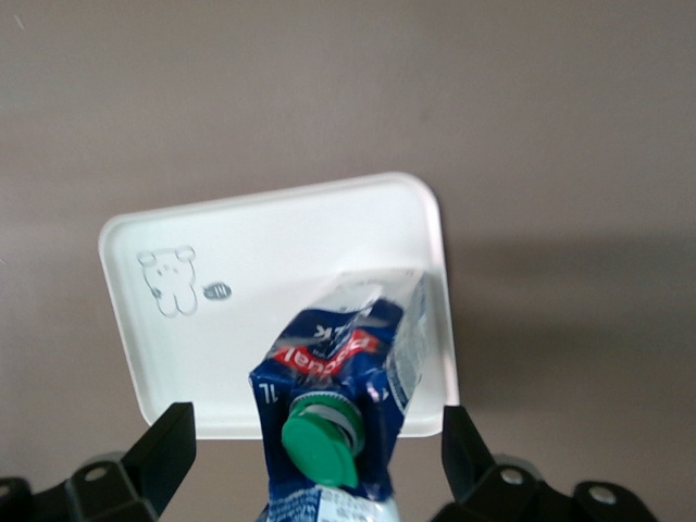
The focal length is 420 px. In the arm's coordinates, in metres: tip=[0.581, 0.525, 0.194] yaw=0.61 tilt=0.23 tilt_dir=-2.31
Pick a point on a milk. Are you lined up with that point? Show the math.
Milk: pixel (348, 369)
Going straight down, the gripper lands at: (326, 408)
Error right in the picture ≈ 0.005 m
Error up in the picture ≈ 0.010 m
Picture right, in the arm's axes = (cos(yaw), sin(yaw)) = (cos(0.61), sin(0.61)) = (0.820, 0.573)
Picture up, in the arm's axes = (-sin(yaw), cos(yaw)) = (-0.573, 0.820)
Move = error right * picture right + error up * picture up = 0.005 * (0.820, 0.573) + 0.010 * (-0.573, 0.820) = (-0.002, 0.011) m
New position = tip + move = (0.581, 0.525) + (-0.002, 0.011) = (0.579, 0.536) m
Length of the move = sqrt((-0.002)^2 + 0.011^2) = 0.011 m
Lined up (within 0.02 m)? 0.011 < 0.02, so yes
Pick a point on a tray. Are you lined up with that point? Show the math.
Tray: pixel (272, 272)
Going straight down, the gripper lands at: (326, 408)
Error right in the picture ≈ -0.098 m
Error up in the picture ≈ 0.019 m
Picture right, in the arm's axes = (cos(yaw), sin(yaw)) = (cos(0.61), sin(0.61)) = (0.820, 0.573)
Picture up, in the arm's axes = (-sin(yaw), cos(yaw)) = (-0.573, 0.820)
Move = error right * picture right + error up * picture up = -0.098 * (0.820, 0.573) + 0.019 * (-0.573, 0.820) = (-0.091, -0.041) m
New position = tip + move = (0.581, 0.525) + (-0.091, -0.041) = (0.490, 0.484) m
Length of the move = sqrt((-0.091)^2 + (-0.041)^2) = 0.100 m
Lined up (within 0.02 m)? 0.100 >= 0.02, so no
